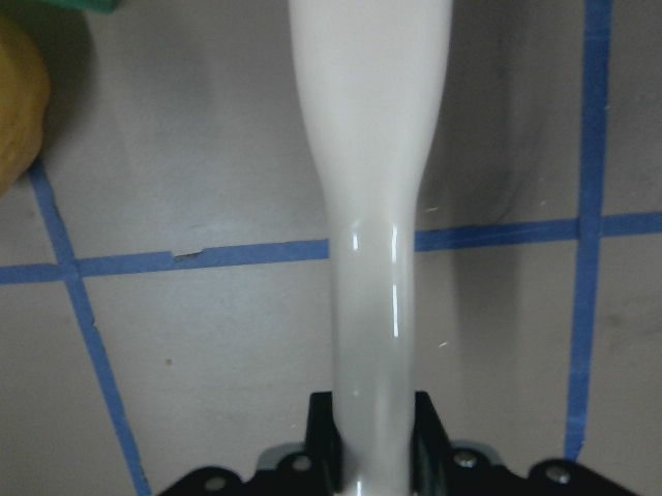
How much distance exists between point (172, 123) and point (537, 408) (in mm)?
223

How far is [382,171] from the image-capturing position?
0.12m

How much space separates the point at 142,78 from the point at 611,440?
0.29 m

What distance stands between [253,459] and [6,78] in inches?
8.65

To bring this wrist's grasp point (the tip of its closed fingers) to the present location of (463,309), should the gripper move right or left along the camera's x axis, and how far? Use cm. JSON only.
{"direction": "right", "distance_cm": 5.0}

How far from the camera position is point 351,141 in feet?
0.38

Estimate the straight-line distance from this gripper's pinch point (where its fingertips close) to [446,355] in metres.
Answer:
0.09

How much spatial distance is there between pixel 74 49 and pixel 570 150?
0.21 metres

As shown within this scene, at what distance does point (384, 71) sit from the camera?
0.366 feet

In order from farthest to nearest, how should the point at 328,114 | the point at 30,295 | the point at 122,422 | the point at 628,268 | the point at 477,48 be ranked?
the point at 122,422, the point at 30,295, the point at 628,268, the point at 477,48, the point at 328,114

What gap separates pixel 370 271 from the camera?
4.83 inches

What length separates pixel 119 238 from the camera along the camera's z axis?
0.23m

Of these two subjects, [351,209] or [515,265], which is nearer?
[351,209]

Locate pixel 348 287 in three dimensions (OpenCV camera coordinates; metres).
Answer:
(0.004, 0.010, 0.125)

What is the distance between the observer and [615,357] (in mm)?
229

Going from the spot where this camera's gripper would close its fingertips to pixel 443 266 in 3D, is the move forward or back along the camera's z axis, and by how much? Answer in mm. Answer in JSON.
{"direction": "forward", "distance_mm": 60}

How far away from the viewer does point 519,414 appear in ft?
0.81

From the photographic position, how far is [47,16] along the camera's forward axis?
196 mm

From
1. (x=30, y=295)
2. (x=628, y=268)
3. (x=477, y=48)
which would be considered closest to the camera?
(x=477, y=48)

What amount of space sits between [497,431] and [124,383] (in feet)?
0.66

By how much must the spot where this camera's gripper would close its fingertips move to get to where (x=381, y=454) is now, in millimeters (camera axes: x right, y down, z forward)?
(1, -3, -31)

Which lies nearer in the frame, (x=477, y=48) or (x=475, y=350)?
(x=477, y=48)

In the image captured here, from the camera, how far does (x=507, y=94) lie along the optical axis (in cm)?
19.2

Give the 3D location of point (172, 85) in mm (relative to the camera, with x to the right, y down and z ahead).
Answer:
(-67, -69, 202)

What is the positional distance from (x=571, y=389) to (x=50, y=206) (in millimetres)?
268

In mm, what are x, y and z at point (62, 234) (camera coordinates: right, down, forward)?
(-130, -8, 231)
